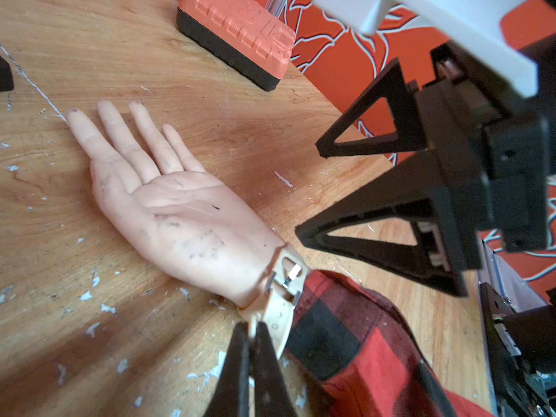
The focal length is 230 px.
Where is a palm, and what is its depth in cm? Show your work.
Pixel: (178, 214)
Opposite edges: (78, 111), (254, 290)
Span in pixels = sqrt((254 - 78)^2 + (290 - 111)^2) = 251 px
True span: about 16.7 cm
Depth = focal length * true span / span in pixels = 230 * 16.7 / 251 = 15.3 cm
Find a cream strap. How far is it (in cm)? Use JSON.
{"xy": [285, 274], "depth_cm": 13.8}
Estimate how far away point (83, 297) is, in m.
0.12
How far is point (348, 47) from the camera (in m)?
0.61
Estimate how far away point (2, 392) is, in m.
0.09
